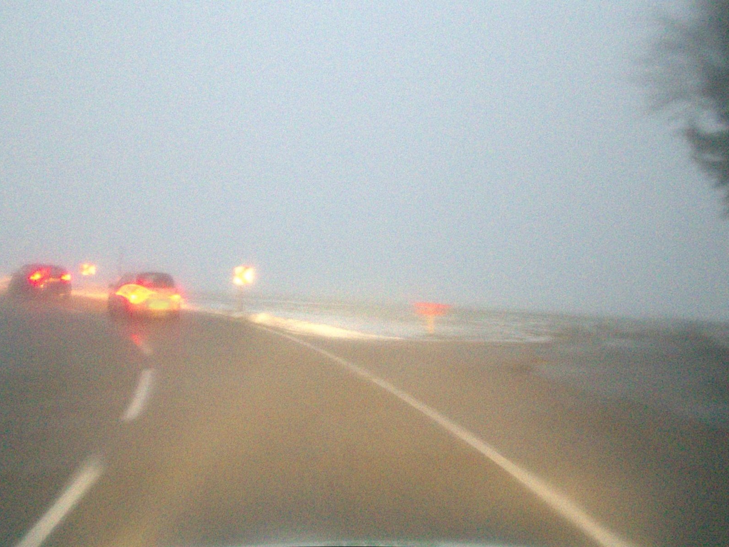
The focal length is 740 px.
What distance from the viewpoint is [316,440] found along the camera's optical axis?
23.3ft

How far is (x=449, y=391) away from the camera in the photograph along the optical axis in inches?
387

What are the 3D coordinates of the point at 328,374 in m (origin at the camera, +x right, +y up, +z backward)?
(-0.57, -1.50, -11.42)

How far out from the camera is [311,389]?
10.0 m

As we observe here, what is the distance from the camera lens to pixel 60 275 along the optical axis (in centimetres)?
3035

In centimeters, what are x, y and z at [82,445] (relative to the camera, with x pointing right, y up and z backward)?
(-263, -153, -681)

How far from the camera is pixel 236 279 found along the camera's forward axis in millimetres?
24833

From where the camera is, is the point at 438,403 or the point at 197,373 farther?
the point at 197,373

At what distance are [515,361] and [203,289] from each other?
1402 centimetres

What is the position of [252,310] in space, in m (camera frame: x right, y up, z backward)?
(-3.79, -1.18, -24.80)

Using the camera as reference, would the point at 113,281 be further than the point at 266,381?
Yes

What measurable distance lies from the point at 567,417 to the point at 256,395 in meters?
3.97

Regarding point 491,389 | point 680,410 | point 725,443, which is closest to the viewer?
point 725,443

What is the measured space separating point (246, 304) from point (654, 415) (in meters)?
17.9

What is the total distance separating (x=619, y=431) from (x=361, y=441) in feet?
8.71

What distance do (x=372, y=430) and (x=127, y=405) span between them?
10.6ft

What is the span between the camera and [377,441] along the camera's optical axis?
276 inches

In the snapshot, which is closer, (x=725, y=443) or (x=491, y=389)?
(x=725, y=443)

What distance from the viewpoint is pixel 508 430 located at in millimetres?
7377

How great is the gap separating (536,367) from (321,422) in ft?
18.9

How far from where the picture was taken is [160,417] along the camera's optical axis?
810cm

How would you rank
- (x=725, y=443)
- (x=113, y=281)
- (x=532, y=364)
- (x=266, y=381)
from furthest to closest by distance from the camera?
1. (x=113, y=281)
2. (x=532, y=364)
3. (x=266, y=381)
4. (x=725, y=443)

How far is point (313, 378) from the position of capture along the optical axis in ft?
36.3
